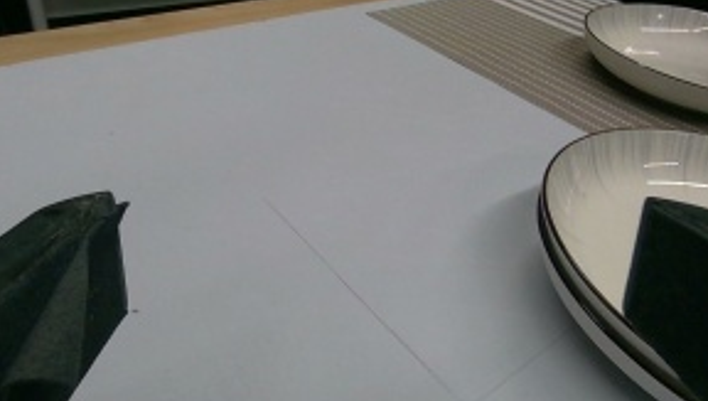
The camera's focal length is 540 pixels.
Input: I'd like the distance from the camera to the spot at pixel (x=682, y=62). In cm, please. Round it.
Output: ~47 cm
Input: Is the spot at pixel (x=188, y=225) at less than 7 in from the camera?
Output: no
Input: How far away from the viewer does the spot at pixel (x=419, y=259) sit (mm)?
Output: ~248 mm
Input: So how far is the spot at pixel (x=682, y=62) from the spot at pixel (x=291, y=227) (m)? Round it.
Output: ~0.40 m
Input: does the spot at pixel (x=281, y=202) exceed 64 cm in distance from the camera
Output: no
